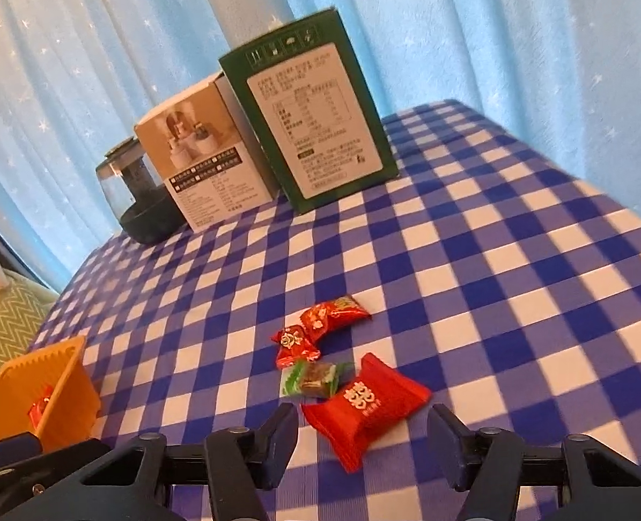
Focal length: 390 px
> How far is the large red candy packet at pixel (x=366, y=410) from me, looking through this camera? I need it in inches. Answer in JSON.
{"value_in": 7.8}
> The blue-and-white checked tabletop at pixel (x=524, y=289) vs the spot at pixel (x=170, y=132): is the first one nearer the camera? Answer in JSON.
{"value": true}
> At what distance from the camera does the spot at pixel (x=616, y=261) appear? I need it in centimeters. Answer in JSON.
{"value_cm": 22.7}
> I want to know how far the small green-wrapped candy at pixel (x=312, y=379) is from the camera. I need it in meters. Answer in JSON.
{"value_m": 0.245}
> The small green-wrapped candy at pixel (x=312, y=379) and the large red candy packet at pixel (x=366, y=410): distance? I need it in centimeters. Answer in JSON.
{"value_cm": 5.5}
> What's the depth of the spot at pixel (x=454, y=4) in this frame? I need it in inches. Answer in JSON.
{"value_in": 20.9}
